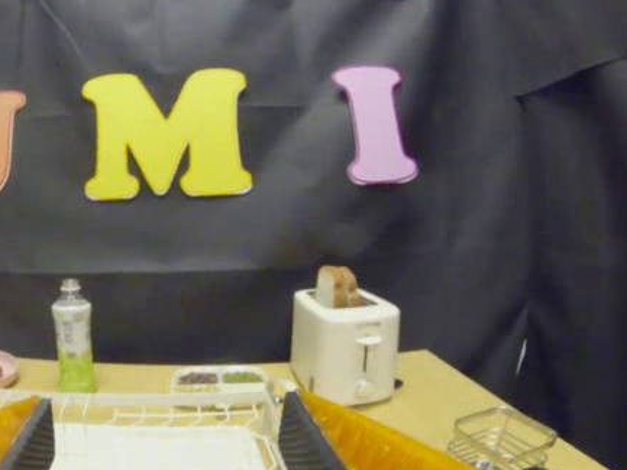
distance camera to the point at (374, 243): 102 cm
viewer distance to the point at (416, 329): 106 cm
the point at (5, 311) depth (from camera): 80 cm
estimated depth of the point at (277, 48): 96 cm
